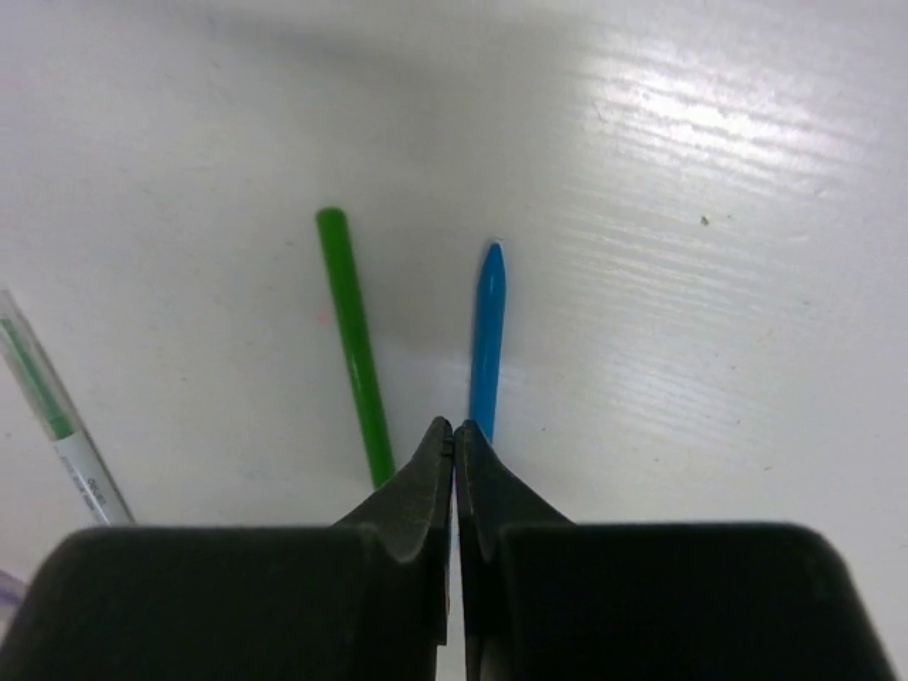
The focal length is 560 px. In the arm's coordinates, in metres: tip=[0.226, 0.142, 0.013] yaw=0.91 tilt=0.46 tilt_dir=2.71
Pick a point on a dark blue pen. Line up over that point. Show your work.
Dark blue pen: at (493, 287)
Where the gripper would land: (464, 383)
Offset right in the picture: about 0.008 m
Offset up in the picture: about 0.032 m
Picture right, in the arm's axes = (cos(yaw), sin(yaw)) = (cos(0.91), sin(0.91)) = (0.614, 0.790)
Picture up, in the arm's axes = (-sin(yaw), cos(yaw)) = (-0.790, 0.614)
Move = offset right * picture right + offset up * picture up = 0.008 * (0.614, 0.790) + 0.032 * (-0.790, 0.614) = (-0.020, 0.026) m
Target = tip + move = (0.226, 0.142) + (-0.020, 0.026) = (0.206, 0.168) m
Distance to move = sqrt((-0.020)^2 + 0.026^2) = 0.033 m
Lined up before moving (within 0.02 m)? 0.033 >= 0.02, so no
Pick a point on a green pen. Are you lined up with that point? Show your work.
Green pen: at (329, 219)
Where the gripper would land: (464, 383)
Offset right in the picture: about -0.038 m
Offset up in the picture: about 0.051 m
Picture right, in the arm's axes = (cos(yaw), sin(yaw)) = (cos(0.91), sin(0.91)) = (0.614, 0.790)
Picture up, in the arm's axes = (-sin(yaw), cos(yaw)) = (-0.790, 0.614)
Move = offset right * picture right + offset up * picture up = -0.038 * (0.614, 0.790) + 0.051 * (-0.790, 0.614) = (-0.064, 0.001) m
Target = tip + move = (0.226, 0.142) + (-0.064, 0.001) = (0.162, 0.143) m
Distance to move = sqrt((-0.064)^2 + 0.001^2) = 0.064 m
Lined up (within 0.02 m)? 0.064 >= 0.02, so no
